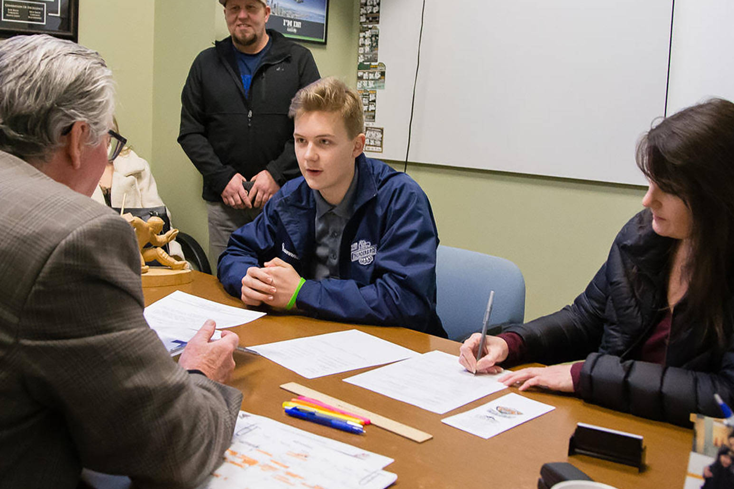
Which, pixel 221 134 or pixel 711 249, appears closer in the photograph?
pixel 711 249

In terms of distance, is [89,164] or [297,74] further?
[297,74]

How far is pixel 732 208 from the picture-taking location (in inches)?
56.9

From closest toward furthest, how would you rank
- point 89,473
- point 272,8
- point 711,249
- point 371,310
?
point 89,473, point 711,249, point 371,310, point 272,8

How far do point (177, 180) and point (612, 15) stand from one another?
2.49m

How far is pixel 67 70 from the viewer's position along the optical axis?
109cm

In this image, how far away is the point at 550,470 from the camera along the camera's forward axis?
3.38 feet

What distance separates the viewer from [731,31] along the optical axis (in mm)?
2924

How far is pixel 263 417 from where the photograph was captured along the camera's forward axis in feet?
4.05

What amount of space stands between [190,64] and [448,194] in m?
1.61

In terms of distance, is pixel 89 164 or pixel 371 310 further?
pixel 371 310

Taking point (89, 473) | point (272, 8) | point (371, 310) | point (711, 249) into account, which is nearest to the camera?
point (89, 473)

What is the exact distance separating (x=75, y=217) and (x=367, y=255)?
3.98 feet

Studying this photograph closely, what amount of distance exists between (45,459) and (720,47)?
2.91 m

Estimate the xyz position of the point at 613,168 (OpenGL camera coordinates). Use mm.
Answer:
(1093, 338, -3320)

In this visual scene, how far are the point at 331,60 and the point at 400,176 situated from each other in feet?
8.15

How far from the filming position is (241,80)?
376 centimetres

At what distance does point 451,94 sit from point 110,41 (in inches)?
77.0

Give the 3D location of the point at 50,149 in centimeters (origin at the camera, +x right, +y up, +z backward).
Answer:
(-48, 14, -110)

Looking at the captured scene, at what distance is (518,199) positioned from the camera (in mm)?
3688

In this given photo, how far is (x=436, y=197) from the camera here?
4.05 m

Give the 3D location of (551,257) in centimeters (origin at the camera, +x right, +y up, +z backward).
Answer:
(88, -6, -359)

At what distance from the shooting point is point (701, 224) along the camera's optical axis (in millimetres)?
1470
